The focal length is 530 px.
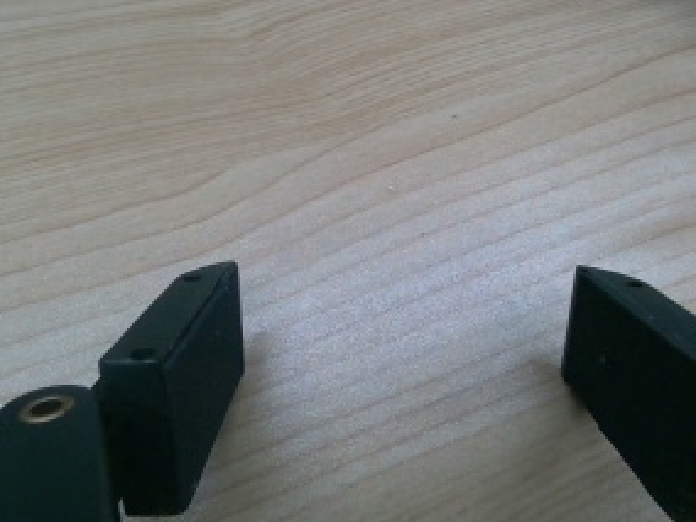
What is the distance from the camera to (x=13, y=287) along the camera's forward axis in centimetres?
12.1

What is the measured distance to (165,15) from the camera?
166 mm

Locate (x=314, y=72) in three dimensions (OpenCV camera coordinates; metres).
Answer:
(-0.010, -0.054, 0.154)

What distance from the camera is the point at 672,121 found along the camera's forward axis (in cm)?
14.5

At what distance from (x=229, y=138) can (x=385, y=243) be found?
0.170 feet

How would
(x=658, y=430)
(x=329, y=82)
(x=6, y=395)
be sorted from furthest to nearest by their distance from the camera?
1. (x=329, y=82)
2. (x=6, y=395)
3. (x=658, y=430)

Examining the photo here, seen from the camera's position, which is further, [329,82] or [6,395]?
[329,82]

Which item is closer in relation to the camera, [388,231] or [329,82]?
[388,231]

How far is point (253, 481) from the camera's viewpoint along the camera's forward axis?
0.101 metres

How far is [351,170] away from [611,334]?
7.7 cm

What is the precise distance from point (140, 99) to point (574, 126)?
0.392ft

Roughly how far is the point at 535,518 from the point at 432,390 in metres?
0.030

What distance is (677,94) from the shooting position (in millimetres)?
150

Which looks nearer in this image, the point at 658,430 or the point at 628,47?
the point at 658,430

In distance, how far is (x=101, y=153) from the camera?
139mm

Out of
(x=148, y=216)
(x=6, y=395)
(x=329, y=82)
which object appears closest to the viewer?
(x=6, y=395)

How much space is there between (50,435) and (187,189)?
8.3 centimetres

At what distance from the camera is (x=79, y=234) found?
0.127 metres

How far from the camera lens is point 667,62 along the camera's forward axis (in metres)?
0.156

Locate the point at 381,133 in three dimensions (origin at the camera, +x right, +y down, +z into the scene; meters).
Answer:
(0.009, -0.034, 0.143)

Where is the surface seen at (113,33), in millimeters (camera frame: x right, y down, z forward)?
(-71, -69, 162)

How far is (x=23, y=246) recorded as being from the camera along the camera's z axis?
126 millimetres

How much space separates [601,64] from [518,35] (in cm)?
2.6
